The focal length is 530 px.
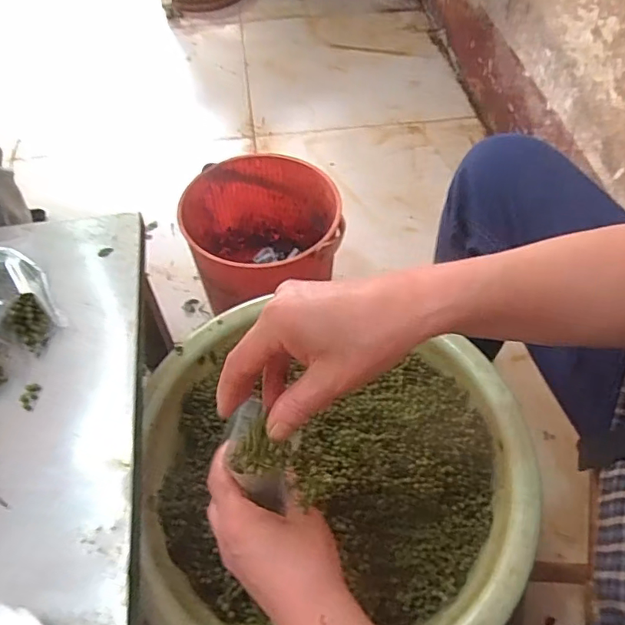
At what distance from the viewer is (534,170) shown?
1.799 feet

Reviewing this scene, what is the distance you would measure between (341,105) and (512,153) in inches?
39.16

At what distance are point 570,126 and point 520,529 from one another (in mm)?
879

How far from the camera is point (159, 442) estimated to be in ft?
1.710

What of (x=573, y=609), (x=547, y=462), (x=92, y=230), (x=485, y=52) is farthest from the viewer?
(x=485, y=52)

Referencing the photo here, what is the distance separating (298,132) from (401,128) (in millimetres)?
282

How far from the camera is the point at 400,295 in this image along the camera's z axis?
0.302 m

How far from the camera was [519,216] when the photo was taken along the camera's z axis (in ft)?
1.797

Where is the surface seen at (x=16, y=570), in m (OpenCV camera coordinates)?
(-0.203, 0.177, 0.361)

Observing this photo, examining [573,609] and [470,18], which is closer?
[573,609]

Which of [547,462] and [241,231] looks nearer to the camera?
[547,462]

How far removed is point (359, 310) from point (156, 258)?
3.004ft

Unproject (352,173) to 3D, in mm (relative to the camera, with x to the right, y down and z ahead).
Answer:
(96, -338, 1280)

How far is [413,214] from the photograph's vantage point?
1.216 m

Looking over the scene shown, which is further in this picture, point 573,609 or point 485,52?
point 485,52

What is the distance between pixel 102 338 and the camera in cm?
46.6

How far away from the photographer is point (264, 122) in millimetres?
1432

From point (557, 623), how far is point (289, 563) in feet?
1.935

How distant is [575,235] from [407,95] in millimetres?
1313

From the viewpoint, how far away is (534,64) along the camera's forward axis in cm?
113.9

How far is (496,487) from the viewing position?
20.07 inches

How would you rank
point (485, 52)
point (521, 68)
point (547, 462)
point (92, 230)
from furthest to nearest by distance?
point (485, 52), point (521, 68), point (547, 462), point (92, 230)

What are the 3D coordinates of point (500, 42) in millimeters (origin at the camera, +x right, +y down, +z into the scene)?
(456, -656, 1278)
